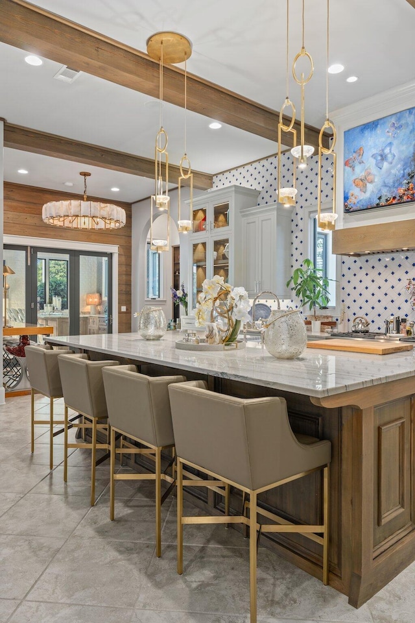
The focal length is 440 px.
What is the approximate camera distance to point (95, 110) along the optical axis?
4.46 metres

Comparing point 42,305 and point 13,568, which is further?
point 42,305

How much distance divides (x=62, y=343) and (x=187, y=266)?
347 centimetres

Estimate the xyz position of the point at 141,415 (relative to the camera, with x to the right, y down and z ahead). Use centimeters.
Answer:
(-31, 49, 206)

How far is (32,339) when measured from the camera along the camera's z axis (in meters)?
7.09

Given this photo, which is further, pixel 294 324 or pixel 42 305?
pixel 42 305

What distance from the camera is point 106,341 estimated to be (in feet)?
10.3

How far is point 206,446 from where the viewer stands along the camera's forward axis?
1707 millimetres

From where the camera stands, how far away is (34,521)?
2.34m

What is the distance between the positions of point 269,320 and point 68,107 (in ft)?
11.4

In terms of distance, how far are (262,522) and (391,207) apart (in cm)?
309

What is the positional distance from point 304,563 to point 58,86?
4.11m

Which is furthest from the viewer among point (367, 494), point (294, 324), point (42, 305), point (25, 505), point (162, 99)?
point (42, 305)

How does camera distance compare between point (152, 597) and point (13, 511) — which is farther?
point (13, 511)

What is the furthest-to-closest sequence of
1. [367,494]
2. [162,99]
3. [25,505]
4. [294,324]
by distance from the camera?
[162,99], [25,505], [294,324], [367,494]

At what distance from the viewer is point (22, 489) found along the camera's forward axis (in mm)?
2746

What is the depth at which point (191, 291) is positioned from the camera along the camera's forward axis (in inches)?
249

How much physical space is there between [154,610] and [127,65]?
136 inches

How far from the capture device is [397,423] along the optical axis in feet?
6.15

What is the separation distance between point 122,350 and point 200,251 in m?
3.78

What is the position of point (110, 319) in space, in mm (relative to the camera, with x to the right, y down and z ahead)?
(-1850, 155, 8438)

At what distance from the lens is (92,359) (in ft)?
11.1

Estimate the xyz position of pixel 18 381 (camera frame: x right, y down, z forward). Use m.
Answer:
(-2.45, 0.91, 5.73)
